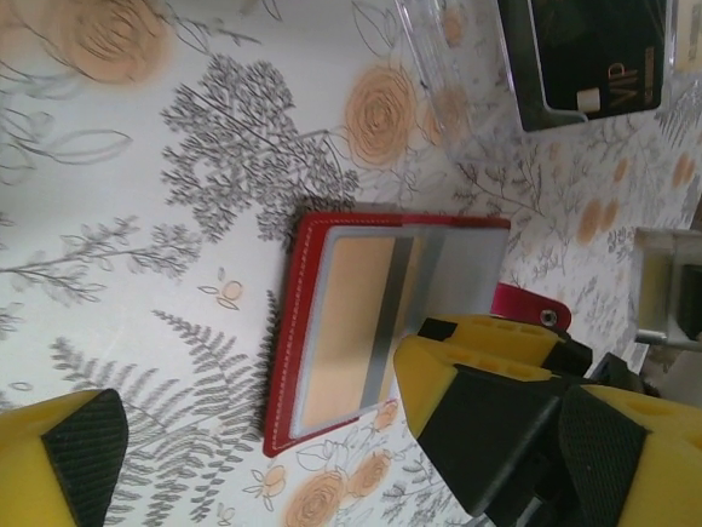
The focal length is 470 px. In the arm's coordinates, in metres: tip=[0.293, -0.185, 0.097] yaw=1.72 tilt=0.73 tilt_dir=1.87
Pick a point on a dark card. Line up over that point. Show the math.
Dark card: at (596, 30)
Going straight down, the gripper lands at: (171, 281)
Gap right in the image ≈ 0.151 m
Gap up in the image ≈ 0.074 m
Image right, in the arm's axes = (cos(yaw), sin(yaw)) = (cos(1.72), sin(1.72)) = (-0.149, 0.989)
Image up, in the arm's axes = (-sin(yaw), cos(yaw)) = (-0.989, -0.149)
Move = gap right × image right + gap up × image up = 0.151 × (-0.149, 0.989) + 0.074 × (-0.989, -0.149) = (-0.096, 0.138) m
New position = tip + move = (0.293, -0.185) + (-0.096, 0.138) = (0.197, -0.047) m
Length of the move = √((-0.096)² + 0.138²) = 0.168 m
Lined up already (within 0.02 m)? 0.168 ≥ 0.02, so no
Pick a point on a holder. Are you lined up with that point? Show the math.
Holder: at (293, 333)
Going straight down, the gripper lands at: (171, 281)
Gap right in the image ≈ 0.041 m
Gap up in the image ≈ -0.034 m
Image right, in the arm's axes = (cos(yaw), sin(yaw)) = (cos(1.72), sin(1.72)) = (-0.149, 0.989)
Image up, in the arm's axes = (-sin(yaw), cos(yaw)) = (-0.989, -0.149)
Move = gap right × image right + gap up × image up = 0.041 × (-0.149, 0.989) + (-0.034) × (-0.989, -0.149) = (0.028, 0.046) m
New position = tip + move = (0.293, -0.185) + (0.028, 0.046) = (0.321, -0.139) m
Length of the move = √(0.028² + 0.046²) = 0.054 m
Lined up (within 0.02 m)? 0.054 ≥ 0.02, so no
